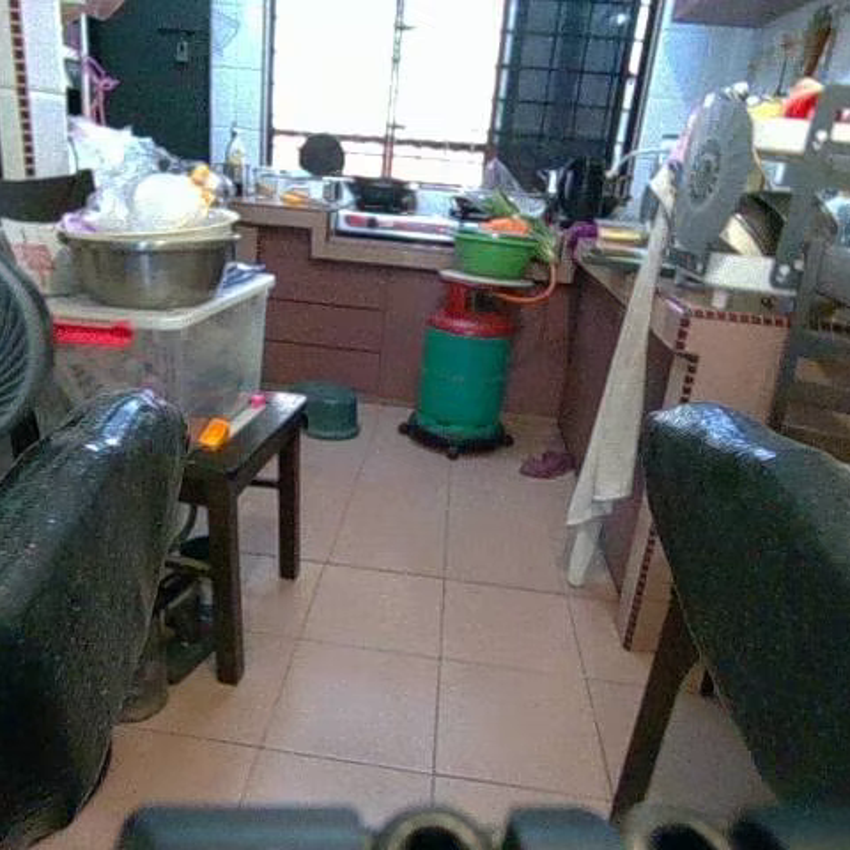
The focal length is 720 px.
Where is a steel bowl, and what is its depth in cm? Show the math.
Location: (124, 273)
Edges: (74, 270), (221, 272)
Span in pixels = sqrt((221 - 74)^2 + (272 - 270)^2) = 147 px
Real span: about 21.8 cm
Distance from the camera = focal length * real span / span in pixels = 720 * 21.8 / 147 = 106.8 cm
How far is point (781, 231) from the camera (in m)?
1.13
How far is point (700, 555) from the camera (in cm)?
8.8
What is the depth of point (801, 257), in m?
1.10
